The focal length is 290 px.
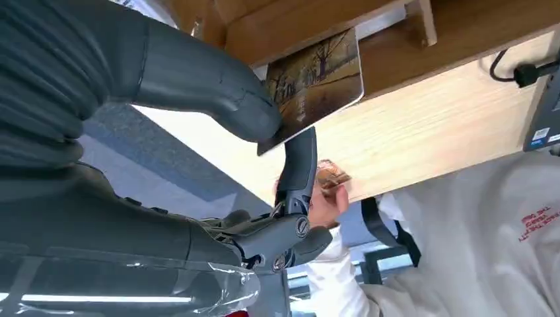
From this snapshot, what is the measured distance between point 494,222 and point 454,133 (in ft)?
0.876

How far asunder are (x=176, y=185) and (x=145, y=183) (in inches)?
7.66

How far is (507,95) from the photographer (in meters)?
0.351

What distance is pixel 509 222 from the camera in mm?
536

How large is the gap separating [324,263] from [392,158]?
212mm

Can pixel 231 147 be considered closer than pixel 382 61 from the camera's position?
No

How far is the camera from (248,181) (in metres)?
0.464

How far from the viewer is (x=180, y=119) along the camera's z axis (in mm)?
332

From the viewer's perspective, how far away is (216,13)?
0.556 ft

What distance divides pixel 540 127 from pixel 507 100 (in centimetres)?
8.8

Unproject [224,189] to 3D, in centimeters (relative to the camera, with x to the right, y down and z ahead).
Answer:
(-40.3, 20.9, 204.4)

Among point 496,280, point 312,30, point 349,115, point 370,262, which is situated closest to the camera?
point 312,30

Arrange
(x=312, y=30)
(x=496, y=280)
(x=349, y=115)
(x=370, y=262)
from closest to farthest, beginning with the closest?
(x=312, y=30) < (x=349, y=115) < (x=496, y=280) < (x=370, y=262)

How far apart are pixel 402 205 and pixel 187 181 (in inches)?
59.23

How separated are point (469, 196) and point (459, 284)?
0.617 ft

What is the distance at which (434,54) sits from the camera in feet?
0.441

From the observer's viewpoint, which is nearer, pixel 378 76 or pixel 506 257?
pixel 378 76

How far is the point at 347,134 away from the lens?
1.273ft

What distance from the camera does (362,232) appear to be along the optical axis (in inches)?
123.31

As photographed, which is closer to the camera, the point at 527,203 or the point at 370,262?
the point at 527,203

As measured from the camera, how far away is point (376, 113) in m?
0.356

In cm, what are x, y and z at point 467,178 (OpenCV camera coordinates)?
(41.3, 4.0, 62.5)

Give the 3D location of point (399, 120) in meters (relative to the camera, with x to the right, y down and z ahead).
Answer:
(0.155, -0.053, 0.373)
